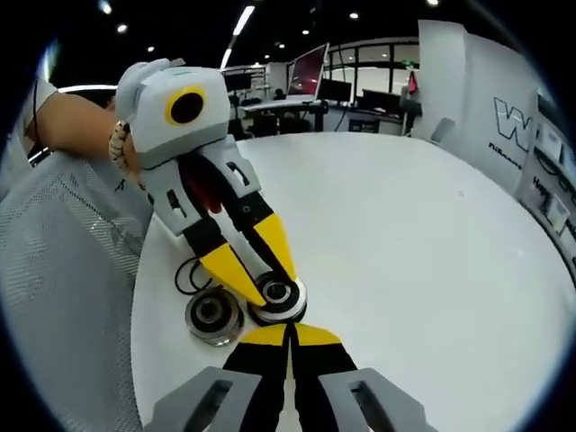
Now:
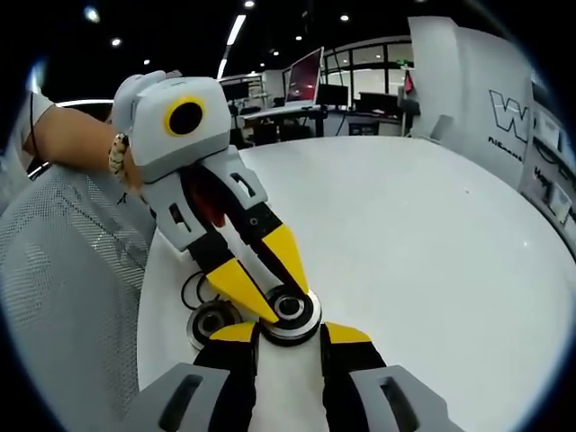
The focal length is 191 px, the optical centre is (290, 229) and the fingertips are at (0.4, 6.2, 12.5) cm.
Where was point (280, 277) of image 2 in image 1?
[269, 264]
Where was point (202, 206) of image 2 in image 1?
[198, 193]
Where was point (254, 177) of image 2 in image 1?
[249, 167]
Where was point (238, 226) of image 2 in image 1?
[231, 213]
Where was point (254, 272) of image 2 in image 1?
[245, 257]
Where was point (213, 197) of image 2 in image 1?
[209, 185]
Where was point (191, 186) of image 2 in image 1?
[188, 173]
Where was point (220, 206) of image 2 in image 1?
[215, 193]
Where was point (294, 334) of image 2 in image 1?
[280, 317]
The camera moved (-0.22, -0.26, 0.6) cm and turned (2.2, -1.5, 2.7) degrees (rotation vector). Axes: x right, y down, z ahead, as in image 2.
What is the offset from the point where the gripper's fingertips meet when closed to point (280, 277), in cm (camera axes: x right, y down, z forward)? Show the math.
In image 1: (269, 264)
Lens distortion: small
Corrected for the turn = (269, 264) rotated by (-2.2, 1.5, -2.7) degrees = (276, 272)
Shift in y = 272 - 277 = -5 px, too small to triangulate
Depth by eye ≈ 13.4 cm
Right of the camera = (x - centre x) · depth / focal length = (280 - 290) · 13.4 / 191 = -0.7 cm
Down from the camera = (y - centre y) · depth / focal length = (277 - 229) · 13.4 / 191 = 3.4 cm
Offset = (right, down, depth) - fingertips = (-0.7, 3.4, 13.4) - (0.4, 6.2, 12.5) = (-1.1, -2.8, 0.9) cm
Between the fingers? no
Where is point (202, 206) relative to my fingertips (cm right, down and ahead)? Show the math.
In image 1: (198, 193)
Lens distortion: small
Corrected for the turn = (198, 193) rotated by (-2.2, 1.5, -2.7) degrees = (203, 205)
Shift in x = 203 - 202 = 1 px, too small to triangulate
Depth by eye ≈ 14.6 cm
Right of the camera ≈ -7.3 cm
Down from the camera ≈ -1.9 cm
Offset = (right, down, depth) - fingertips = (-7.3, -1.9, 14.6) - (0.4, 6.2, 12.5) = (-7.7, -8.1, 2.1) cm
Between the fingers? no
